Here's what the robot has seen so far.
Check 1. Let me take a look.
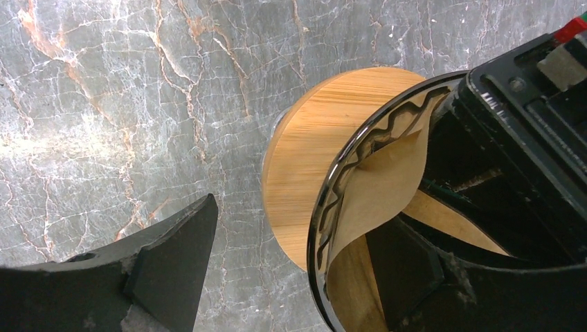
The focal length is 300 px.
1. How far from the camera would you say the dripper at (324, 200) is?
3.7 inches.
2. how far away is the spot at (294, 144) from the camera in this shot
5.6 inches.
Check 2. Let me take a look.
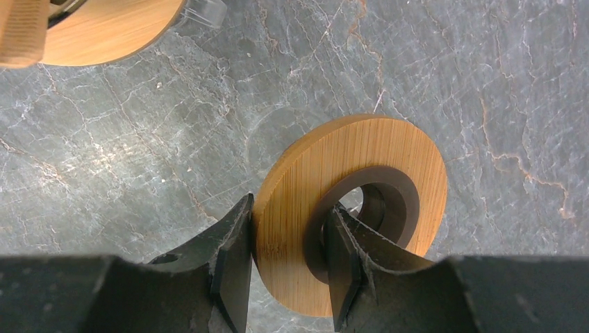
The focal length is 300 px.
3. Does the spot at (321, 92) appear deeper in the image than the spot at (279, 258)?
Yep.
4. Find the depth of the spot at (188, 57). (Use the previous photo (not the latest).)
7.9 inches.
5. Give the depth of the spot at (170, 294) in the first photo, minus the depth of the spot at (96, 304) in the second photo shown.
2.4 inches.
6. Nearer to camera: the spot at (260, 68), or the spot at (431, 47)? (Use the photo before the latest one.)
The spot at (260, 68).
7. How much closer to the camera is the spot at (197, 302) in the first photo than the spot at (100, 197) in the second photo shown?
5.1 inches.
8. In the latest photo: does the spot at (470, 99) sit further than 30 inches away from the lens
Nope.
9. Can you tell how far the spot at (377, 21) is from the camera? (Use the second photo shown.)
10.3 inches.
